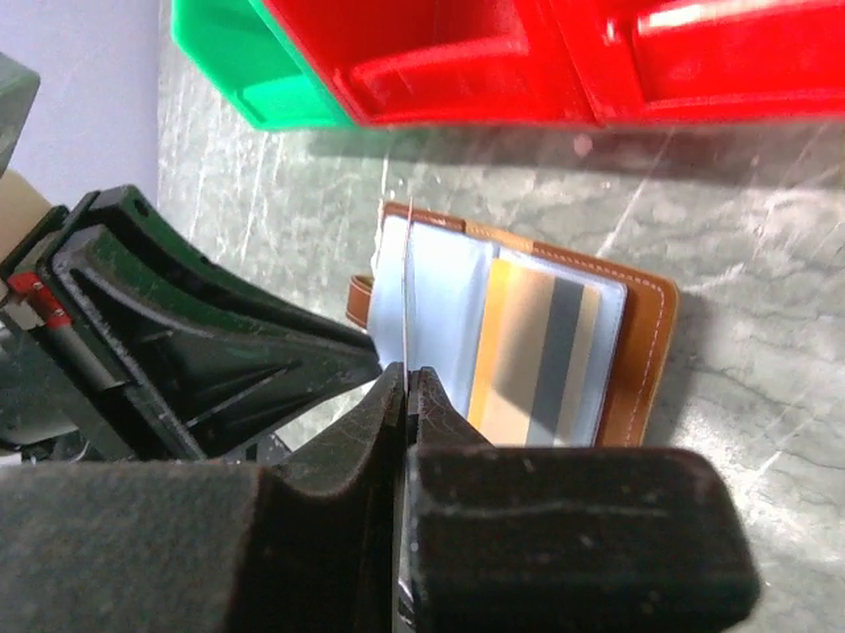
Which side of the image centre has room free of the brown card holder located at column 650, row 315, right or left?
Left
Within the frame, could more equal-width items be lined up side by side to the right of the brown card holder located at column 650, row 315 than to its left?
No
